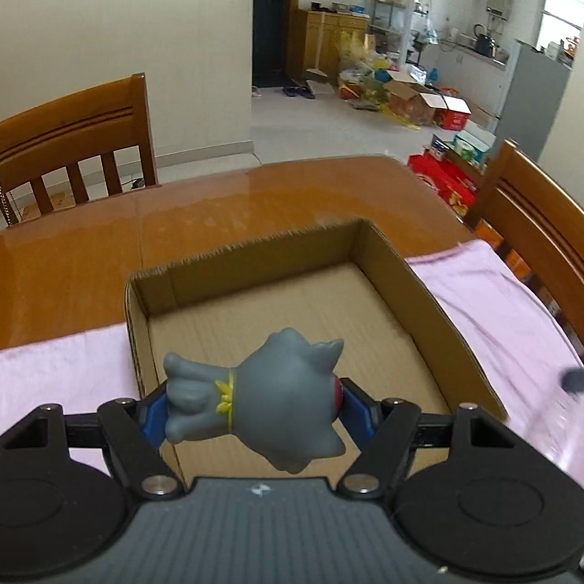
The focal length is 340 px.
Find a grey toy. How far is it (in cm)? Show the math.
Pixel: (280, 401)
Edges: (169, 402), (342, 399)
Span in pixels = √((342 - 169)² + (402 - 399)²) = 173 px
Physical span ≈ 6.5 cm
Distance = focal length · physical span / span in pixels = 340 · 6.5 / 173 = 12.8 cm
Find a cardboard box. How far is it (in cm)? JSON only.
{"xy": [413, 101], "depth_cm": 238.5}
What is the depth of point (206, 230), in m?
0.431
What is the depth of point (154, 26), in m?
1.229
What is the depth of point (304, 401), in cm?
11.9
